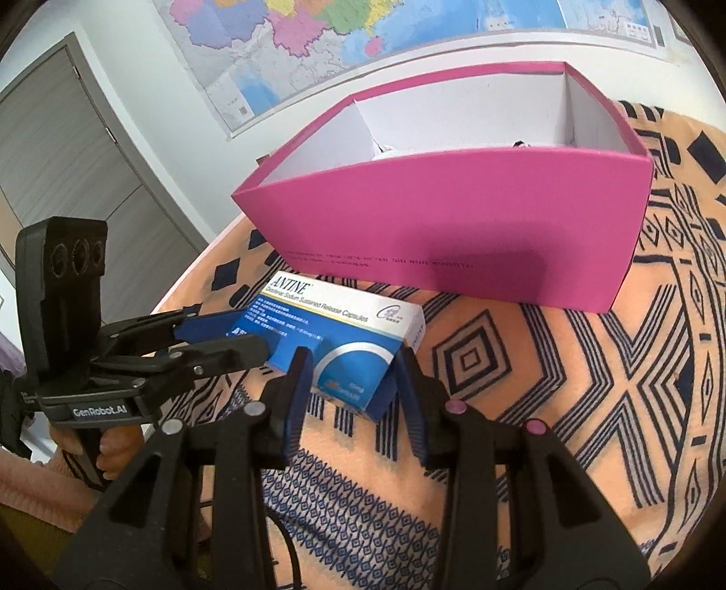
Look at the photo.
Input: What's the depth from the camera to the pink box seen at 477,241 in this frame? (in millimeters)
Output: It's 136 mm away.
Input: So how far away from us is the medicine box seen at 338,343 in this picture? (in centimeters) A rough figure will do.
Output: Its depth is about 13 cm.
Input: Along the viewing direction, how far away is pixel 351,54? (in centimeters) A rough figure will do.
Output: It's roughly 32 cm from the lens.
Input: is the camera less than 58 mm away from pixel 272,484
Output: no
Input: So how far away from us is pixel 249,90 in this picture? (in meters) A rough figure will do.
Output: Its depth is about 0.47 m.
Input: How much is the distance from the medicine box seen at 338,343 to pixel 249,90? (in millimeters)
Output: Looks like 608 mm.
